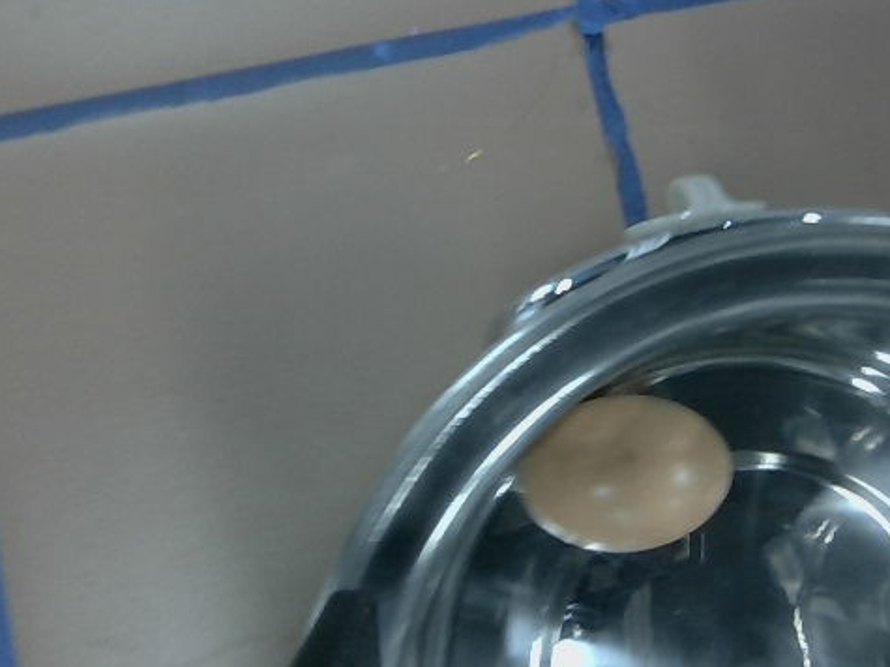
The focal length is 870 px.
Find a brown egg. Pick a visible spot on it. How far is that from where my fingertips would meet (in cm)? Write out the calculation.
Where the fingertips would meet: at (636, 608), depth ≈ 16.0 cm
Brown egg: at (632, 471), depth ≈ 25.5 cm
Forward = object depth - fingertip depth = 25.5 - 16.0 = 9.5 cm
Right of the fingertips ≈ 0.6 cm
Down from the fingertips ≈ -0.6 cm
Straight-line distance = sqrt(forward^2 + right^2 + down^2) = sqrt(9.5^2 + 0.6^2 + (-0.6)^2) = 9.5 cm
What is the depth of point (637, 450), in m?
0.256
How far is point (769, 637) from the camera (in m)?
0.284
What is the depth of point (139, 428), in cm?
32.1
